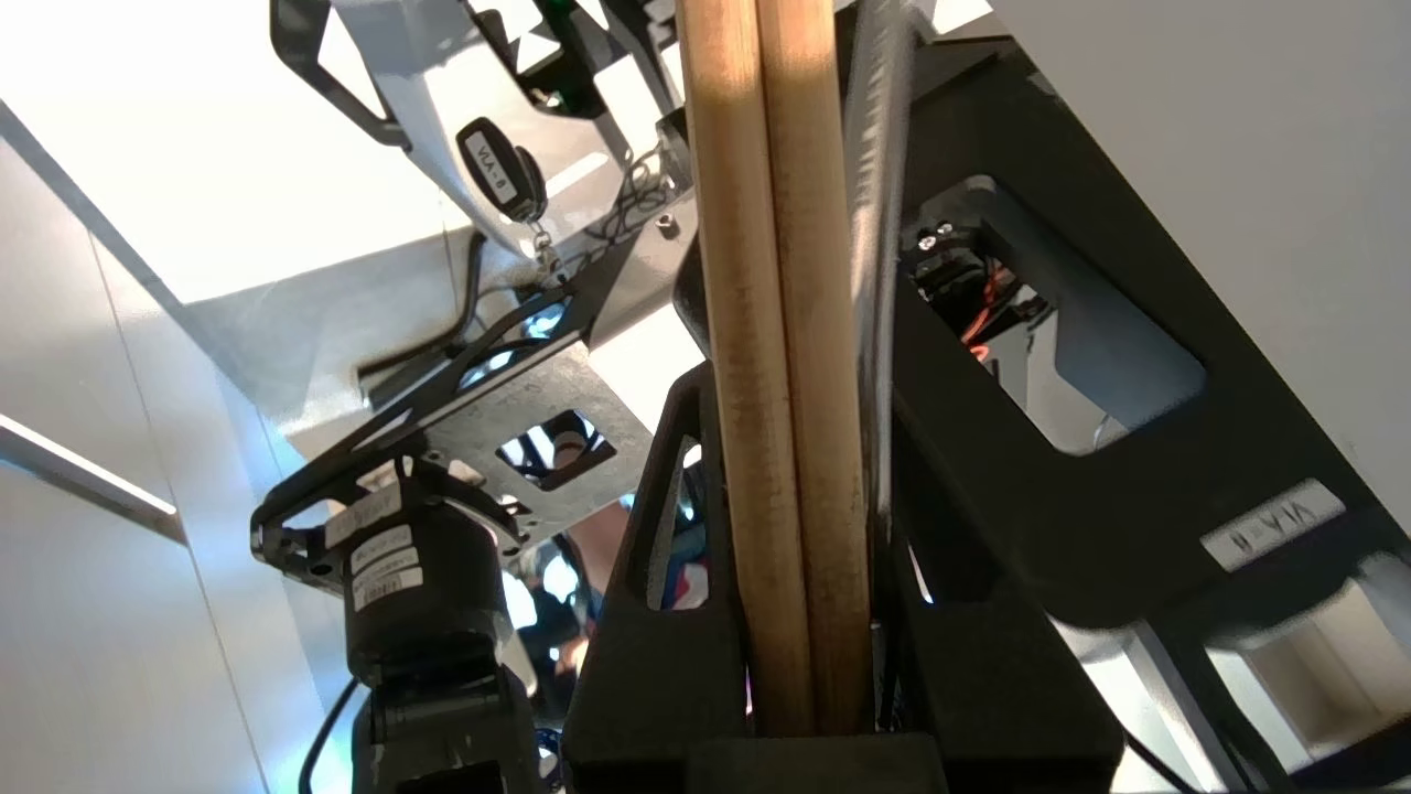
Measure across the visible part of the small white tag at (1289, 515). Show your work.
Real size: about 4.0 cm
Edge pixels: (1213, 556), (1331, 493)
Size in the image = sqrt((1331 - 1213)^2 + (556 - 493)^2) = 134 px
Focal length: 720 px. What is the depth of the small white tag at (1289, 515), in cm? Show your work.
Distance = focal length * real size / size in the image = 720 * 4.0 / 134 = 21.5 cm
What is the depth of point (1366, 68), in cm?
12.2
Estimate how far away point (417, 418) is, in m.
0.374
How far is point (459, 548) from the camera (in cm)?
38.9
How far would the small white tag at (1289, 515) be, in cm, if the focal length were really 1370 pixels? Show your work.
Distance = focal length * real size / size in the image = 1370 * 4.0 / 134 = 40.9 cm
